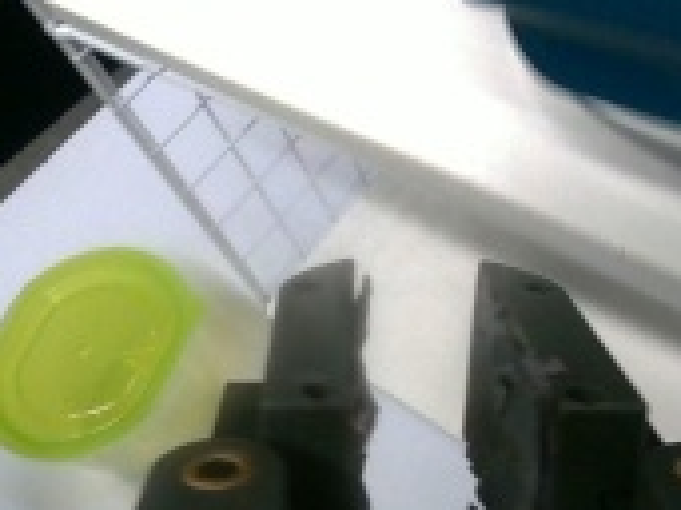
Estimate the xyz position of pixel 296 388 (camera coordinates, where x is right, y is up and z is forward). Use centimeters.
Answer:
(-0.4, -1.3, 8.1)

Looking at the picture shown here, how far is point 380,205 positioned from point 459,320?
81 mm

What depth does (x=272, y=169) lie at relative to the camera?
482mm

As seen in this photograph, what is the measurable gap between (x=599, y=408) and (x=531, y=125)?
0.373 feet

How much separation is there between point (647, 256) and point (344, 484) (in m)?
0.09

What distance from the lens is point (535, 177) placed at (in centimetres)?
17.1

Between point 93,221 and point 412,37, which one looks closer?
point 412,37

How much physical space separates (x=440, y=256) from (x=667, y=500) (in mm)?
333

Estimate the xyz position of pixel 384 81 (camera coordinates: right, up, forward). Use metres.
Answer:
(0.010, 0.040, 0.202)

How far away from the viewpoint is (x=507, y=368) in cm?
8.8

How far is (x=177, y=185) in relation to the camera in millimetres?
351

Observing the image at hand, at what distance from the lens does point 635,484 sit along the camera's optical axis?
2.89 inches

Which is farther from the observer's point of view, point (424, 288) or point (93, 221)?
point (93, 221)

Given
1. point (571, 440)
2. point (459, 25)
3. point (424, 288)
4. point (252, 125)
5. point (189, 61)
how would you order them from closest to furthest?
point (571, 440)
point (459, 25)
point (189, 61)
point (424, 288)
point (252, 125)

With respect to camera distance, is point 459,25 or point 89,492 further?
point 89,492

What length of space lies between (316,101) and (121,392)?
19.5 cm

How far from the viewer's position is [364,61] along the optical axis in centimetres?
20.8

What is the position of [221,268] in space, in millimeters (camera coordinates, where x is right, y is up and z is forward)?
(-63, -8, 456)

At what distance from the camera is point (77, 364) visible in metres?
0.37

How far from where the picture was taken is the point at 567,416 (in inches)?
2.93

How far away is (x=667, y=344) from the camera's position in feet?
1.11

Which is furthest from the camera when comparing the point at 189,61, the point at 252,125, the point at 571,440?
the point at 252,125

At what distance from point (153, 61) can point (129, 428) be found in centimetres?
15.6
